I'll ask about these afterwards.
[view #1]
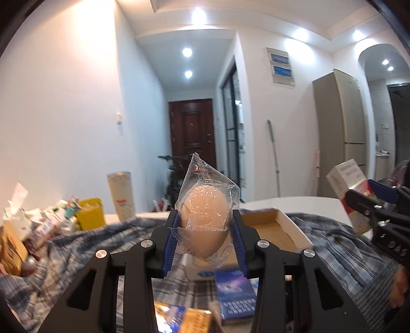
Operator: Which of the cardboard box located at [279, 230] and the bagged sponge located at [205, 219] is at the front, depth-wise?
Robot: the bagged sponge
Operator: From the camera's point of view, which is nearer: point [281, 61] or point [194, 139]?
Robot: point [281, 61]
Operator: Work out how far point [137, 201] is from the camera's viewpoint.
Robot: 5.1 ft
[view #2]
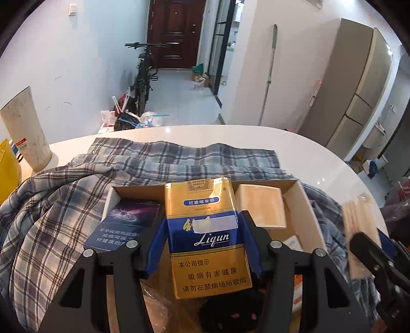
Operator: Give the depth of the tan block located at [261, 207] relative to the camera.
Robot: 0.5 ft
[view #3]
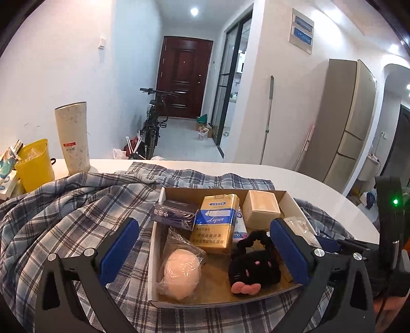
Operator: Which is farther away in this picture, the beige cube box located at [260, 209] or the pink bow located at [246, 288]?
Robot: the beige cube box
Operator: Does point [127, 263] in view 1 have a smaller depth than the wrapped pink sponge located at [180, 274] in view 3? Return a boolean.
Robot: true
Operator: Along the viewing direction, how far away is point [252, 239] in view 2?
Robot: 0.3 ft
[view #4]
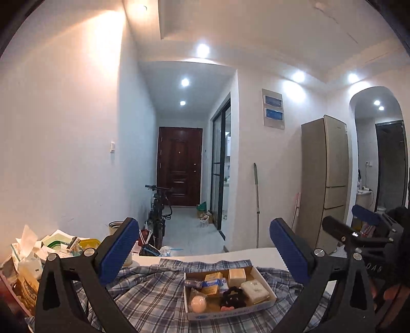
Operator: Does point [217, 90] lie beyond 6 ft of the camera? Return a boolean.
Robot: true
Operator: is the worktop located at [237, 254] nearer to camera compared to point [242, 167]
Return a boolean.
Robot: true
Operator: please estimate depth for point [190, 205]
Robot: 14.0 ft
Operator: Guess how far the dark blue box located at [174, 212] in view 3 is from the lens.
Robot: 0.6 ft
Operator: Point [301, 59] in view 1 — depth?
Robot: 4.5 ft
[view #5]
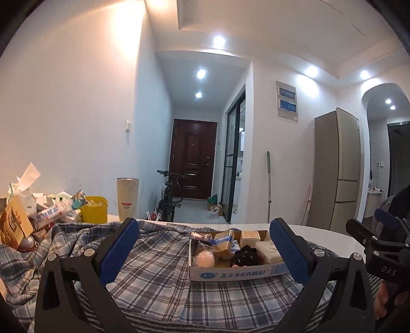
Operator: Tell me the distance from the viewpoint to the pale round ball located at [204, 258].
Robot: 0.9 ft
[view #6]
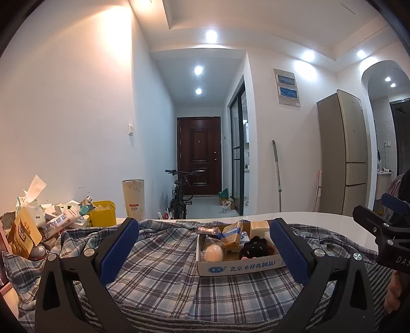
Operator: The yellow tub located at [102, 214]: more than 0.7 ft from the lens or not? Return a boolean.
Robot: true
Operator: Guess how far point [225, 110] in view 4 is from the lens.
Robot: 8.5 ft
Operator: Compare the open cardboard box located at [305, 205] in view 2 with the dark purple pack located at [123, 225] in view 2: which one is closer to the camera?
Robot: the dark purple pack
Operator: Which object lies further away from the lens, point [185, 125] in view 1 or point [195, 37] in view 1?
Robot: point [185, 125] in view 1
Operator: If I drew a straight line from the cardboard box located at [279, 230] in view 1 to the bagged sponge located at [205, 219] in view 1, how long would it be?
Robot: 1.1 ft
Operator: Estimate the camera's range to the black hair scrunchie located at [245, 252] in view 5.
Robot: 1.0 ft
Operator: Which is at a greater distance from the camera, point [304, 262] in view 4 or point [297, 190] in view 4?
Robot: point [297, 190] in view 4
